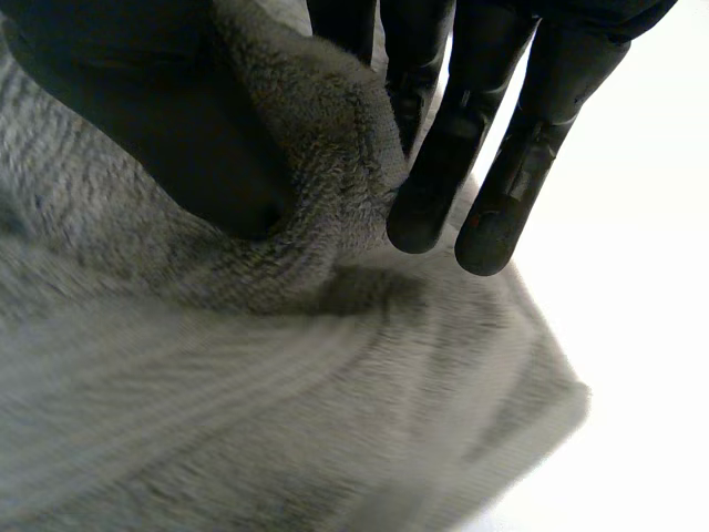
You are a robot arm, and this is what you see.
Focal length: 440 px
Prompt: Measure how far the surface at (540,364) and the surface at (670,193) are from each other.
Response: about 23.0 cm

Prompt: For this image, determine the depth of the surface at (471,433).
Response: about 16.7 cm

Prompt: For this image, determine the depth of the surface at (540,364).
Response: about 19.1 cm

Prompt: How far is the surface at (471,433) located from the surface at (519,387)?
Response: about 3.2 cm

Prompt: Would the surface at (670,193) be more than 20 cm from the camera in this shot?
Response: yep

Prompt: What's the camera's distance to the surface at (96,388)?
Response: about 11.8 cm

Prompt: Along the viewing direction, how far away is the surface at (519,387)?
Response: about 18.2 cm

